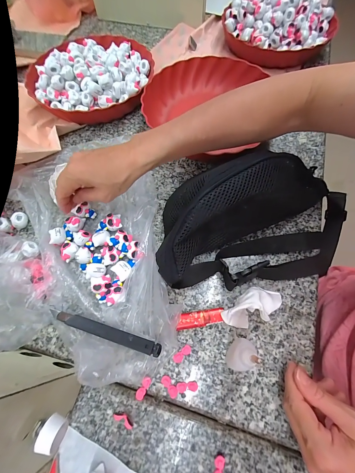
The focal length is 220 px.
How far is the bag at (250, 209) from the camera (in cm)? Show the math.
Endpoints: (162, 218), (346, 218)
Real size ~ 23.6 cm
Size in pixels = 346 - 162 = 184 px
Depth = focal length * real size / size in pixels = 220 * 23.6 / 184 = 28.2 cm
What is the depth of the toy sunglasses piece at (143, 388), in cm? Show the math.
Endpoints: (149, 377), (137, 400)
Real size ~ 3.0 cm
Size in pixels = sqrt((149 - 137)**2 + (400 - 377)**2) = 26 px
Depth = focal length * real size / size in pixels = 220 * 3.0 / 26 = 25.4 cm
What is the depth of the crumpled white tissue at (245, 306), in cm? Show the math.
Endpoints: (233, 326), (273, 291)
Real size ~ 6.7 cm
Size in pixels = sqrt((273 - 233)**2 + (326 - 291)**2) = 53 px
Depth = focal length * real size / size in pixels = 220 * 6.7 / 53 = 27.8 cm
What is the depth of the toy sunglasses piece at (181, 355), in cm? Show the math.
Endpoints: (174, 361), (190, 346)
Real size ~ 2.8 cm
Size in pixels = sqrt((190 - 174)**2 + (361 - 346)**2) = 22 px
Depth = focal length * real size / size in pixels = 220 * 2.8 / 22 = 28.0 cm
